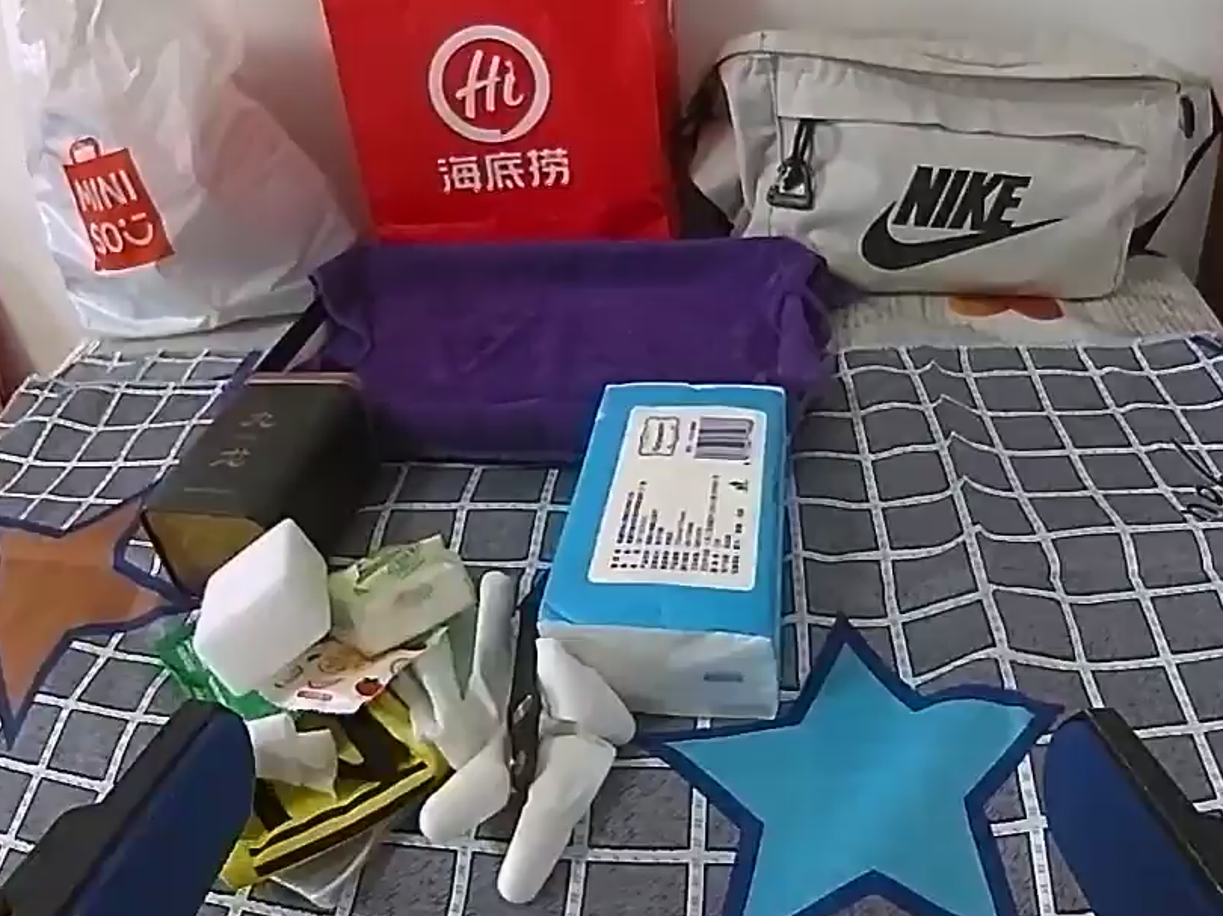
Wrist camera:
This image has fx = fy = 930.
Question: Locate the blue-and-white tissue pack in 3D relative to the camera. Output x, y, z in centimeters, where the axes are x right, y down, z forward.
Answer: (1.3, 4.2, 36.5)

Question: Estimate the offset from the camera to the grey Nike pouch in centimeters, expressed along x right, y down, z forward.
Answer: (19.9, -17.2, 58.6)

Question: I need the 3D location of the blue star in the camera's coordinate frame (x right, y down, z forward). What is it in centimeters?
Answer: (7.8, 13.2, 32.5)

Question: Where would the small pale-green tissue packet be in the camera's coordinate system (x right, y down, z forward)? Give x, y, z in centimeters.
Answer: (-9.9, 6.0, 36.2)

